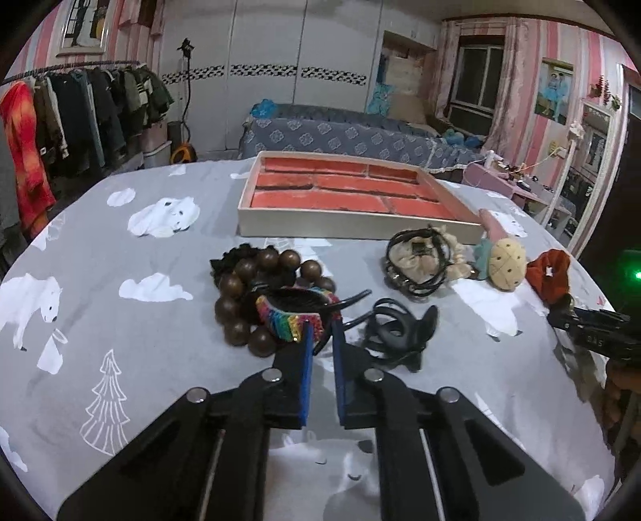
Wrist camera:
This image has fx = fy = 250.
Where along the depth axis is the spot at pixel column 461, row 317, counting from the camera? approximately 20.2cm
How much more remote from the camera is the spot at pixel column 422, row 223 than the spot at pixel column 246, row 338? approximately 12.1cm
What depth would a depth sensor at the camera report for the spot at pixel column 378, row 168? approximately 46.9cm
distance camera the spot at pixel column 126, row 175 approximately 37.7cm
